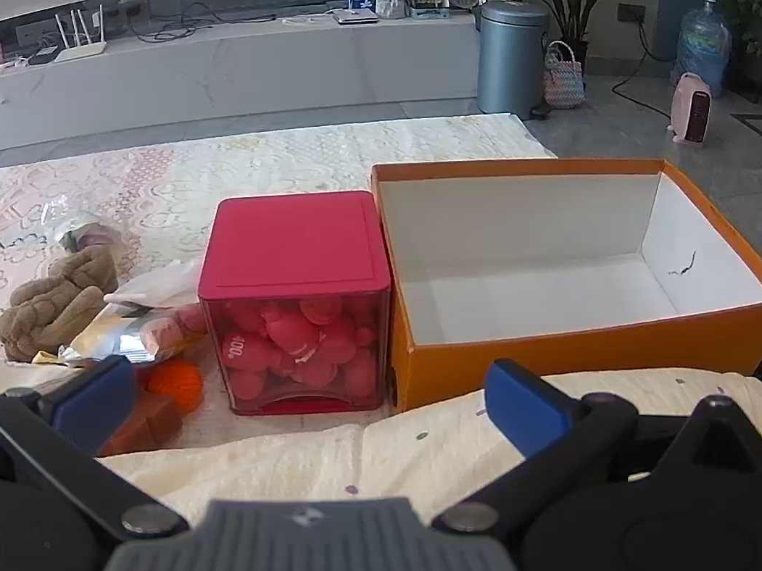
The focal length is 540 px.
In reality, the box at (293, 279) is 11.0 cm wide.
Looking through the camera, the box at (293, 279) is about 31.3 cm away.
